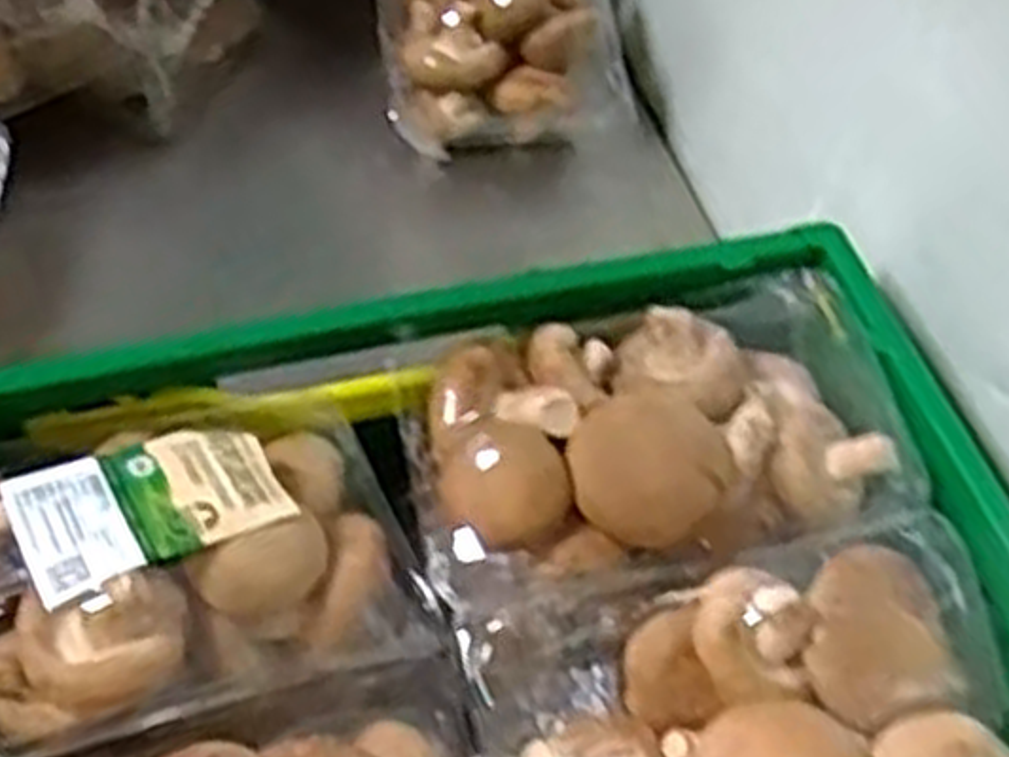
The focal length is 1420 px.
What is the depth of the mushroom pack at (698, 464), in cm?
52.6
